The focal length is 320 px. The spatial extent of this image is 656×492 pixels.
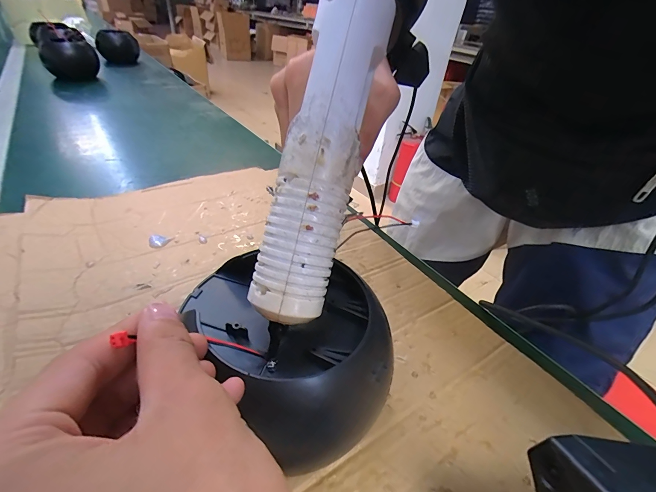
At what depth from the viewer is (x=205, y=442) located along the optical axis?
0.085 m

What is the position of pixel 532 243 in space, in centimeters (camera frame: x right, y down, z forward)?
(26.6, -0.4, 41.9)

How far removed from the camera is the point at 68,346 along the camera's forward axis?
242 millimetres

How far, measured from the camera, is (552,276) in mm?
393

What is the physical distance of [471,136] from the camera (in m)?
0.386

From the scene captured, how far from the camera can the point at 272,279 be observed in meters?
0.152

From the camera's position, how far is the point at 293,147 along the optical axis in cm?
15.3

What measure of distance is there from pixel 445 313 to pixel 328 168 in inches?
8.50

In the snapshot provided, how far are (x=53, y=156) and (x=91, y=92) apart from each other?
1.236 feet

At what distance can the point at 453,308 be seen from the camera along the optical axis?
0.313m

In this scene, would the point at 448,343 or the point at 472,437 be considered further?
the point at 448,343

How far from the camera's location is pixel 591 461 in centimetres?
11.5

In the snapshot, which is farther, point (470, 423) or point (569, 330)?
point (569, 330)

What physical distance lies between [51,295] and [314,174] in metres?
0.267

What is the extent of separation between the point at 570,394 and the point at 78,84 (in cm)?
114.4

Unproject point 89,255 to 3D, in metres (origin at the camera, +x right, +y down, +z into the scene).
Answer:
(-0.236, 0.009, 0.320)

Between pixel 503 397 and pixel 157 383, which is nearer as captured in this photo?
pixel 157 383

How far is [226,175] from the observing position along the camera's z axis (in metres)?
0.491

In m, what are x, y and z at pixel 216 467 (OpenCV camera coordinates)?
(-0.027, 0.054, 0.080)

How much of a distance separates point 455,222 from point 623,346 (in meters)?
0.238

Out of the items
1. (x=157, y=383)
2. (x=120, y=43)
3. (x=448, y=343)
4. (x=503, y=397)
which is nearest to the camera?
(x=157, y=383)

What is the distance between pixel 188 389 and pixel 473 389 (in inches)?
8.68

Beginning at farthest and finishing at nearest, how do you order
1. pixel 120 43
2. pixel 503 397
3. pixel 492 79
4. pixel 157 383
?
pixel 120 43, pixel 492 79, pixel 503 397, pixel 157 383
